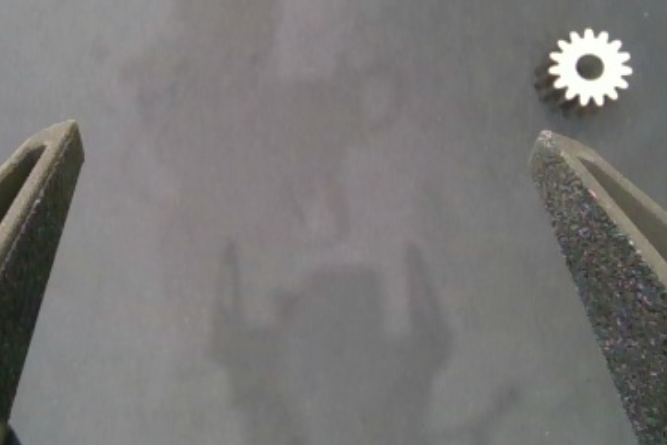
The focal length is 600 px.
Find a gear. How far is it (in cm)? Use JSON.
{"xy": [590, 68], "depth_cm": 32.6}
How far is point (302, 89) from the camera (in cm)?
36.1
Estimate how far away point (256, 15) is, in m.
0.37
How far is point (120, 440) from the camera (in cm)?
34.4
